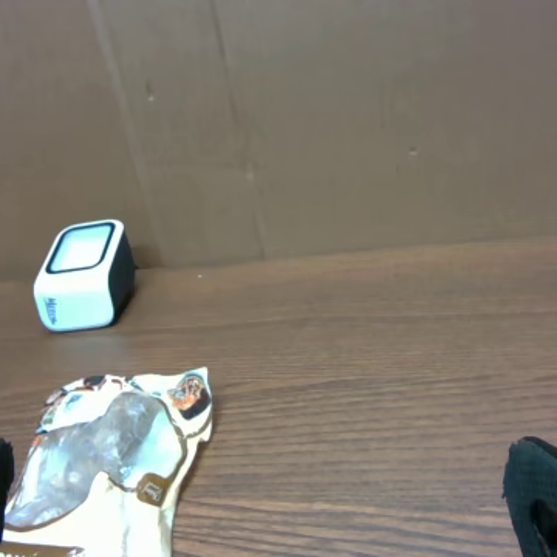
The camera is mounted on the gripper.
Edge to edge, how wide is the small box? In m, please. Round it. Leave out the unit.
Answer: 0.12
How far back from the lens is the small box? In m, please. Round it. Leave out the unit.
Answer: 0.55
